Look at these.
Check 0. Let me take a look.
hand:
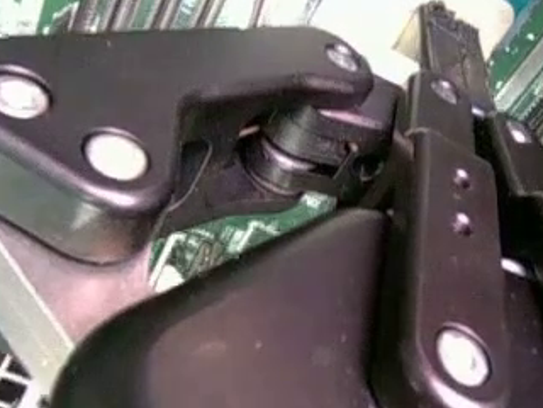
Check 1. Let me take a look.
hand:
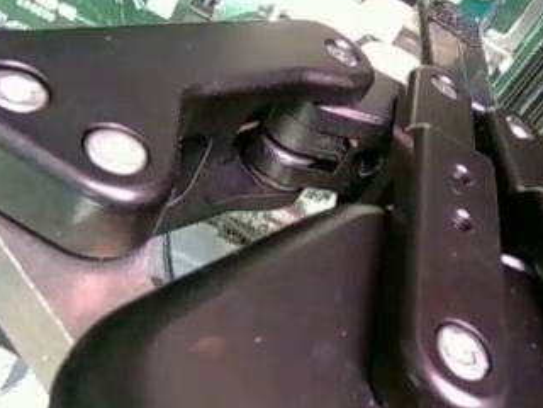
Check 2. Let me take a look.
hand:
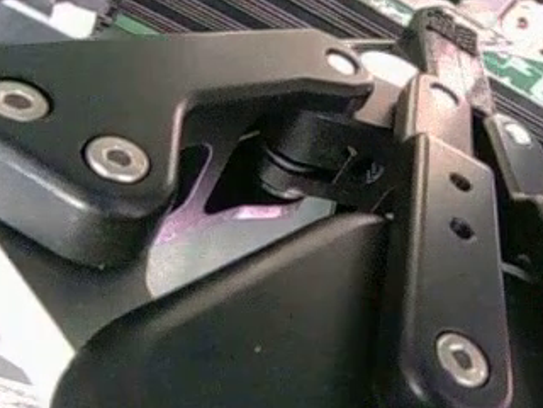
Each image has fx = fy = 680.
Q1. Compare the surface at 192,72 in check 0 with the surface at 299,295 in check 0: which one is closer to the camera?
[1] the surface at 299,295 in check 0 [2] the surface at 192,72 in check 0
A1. [1] the surface at 299,295 in check 0

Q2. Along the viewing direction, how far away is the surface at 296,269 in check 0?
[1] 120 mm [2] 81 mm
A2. [2] 81 mm

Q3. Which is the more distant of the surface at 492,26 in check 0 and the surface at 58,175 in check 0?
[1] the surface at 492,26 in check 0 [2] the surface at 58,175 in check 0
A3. [1] the surface at 492,26 in check 0

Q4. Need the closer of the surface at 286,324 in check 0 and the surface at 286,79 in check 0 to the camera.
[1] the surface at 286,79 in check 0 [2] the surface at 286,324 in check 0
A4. [2] the surface at 286,324 in check 0

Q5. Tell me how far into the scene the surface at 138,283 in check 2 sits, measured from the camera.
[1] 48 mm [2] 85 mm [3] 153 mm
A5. [2] 85 mm

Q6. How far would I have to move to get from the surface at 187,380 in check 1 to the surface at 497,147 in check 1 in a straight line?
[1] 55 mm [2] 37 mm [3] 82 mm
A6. [3] 82 mm

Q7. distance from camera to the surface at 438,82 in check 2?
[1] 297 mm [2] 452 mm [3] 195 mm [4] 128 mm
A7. [4] 128 mm

